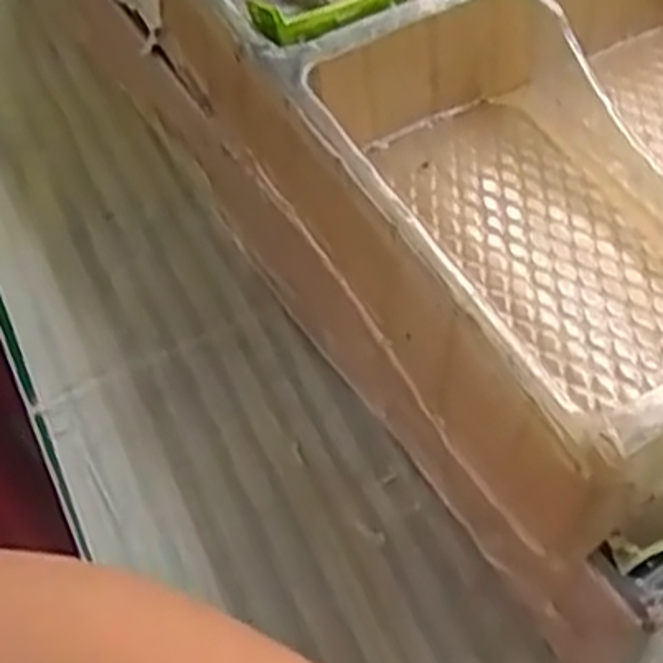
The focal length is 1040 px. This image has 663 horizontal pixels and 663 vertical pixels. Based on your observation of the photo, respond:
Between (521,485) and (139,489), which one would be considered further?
(139,489)

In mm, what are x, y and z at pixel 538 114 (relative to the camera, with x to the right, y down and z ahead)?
(69, -72, 343)

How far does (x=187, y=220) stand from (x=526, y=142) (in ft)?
0.44

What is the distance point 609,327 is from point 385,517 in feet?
0.30

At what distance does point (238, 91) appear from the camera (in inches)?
12.89

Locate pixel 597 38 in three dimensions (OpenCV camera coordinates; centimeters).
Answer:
(9.3, -10.3, 35.8)

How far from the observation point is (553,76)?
348 mm

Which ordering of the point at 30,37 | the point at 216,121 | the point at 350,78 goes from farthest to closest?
the point at 30,37 → the point at 216,121 → the point at 350,78

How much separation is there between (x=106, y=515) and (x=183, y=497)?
2.5 cm

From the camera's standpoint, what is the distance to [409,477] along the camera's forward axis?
328 mm

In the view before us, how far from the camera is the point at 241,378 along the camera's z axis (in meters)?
0.36

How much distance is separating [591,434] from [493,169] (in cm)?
13.2

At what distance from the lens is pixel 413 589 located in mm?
315

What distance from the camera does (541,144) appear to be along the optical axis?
0.33 metres

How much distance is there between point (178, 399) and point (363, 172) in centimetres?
12.6

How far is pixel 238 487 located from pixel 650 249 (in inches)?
5.85

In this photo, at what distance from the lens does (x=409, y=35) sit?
1.033 ft

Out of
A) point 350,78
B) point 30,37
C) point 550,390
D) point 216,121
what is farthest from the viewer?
point 30,37

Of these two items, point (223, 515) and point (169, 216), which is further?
point (169, 216)

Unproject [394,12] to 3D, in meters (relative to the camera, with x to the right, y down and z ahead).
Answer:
(0.019, -0.095, 0.308)

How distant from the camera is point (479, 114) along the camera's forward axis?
34.3 cm

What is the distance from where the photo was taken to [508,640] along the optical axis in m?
0.30

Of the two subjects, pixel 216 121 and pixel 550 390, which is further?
pixel 216 121
